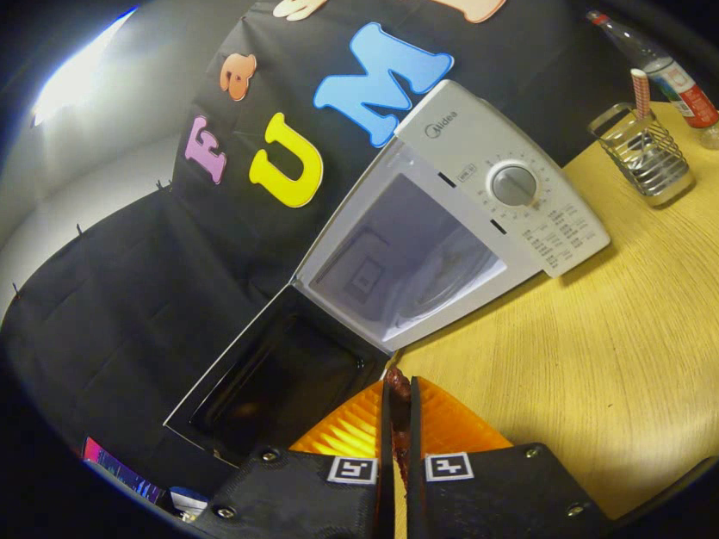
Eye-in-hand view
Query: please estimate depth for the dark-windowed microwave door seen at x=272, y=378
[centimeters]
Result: 34.4 cm.
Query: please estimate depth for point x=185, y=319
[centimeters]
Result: 98.5 cm.
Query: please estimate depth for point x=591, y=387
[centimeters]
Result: 12.8 cm.
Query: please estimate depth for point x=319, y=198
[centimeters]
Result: 84.9 cm.
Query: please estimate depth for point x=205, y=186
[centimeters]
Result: 113.9 cm.
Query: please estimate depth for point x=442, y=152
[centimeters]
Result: 20.5 cm.
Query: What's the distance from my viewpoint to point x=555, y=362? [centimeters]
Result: 17.7 cm.
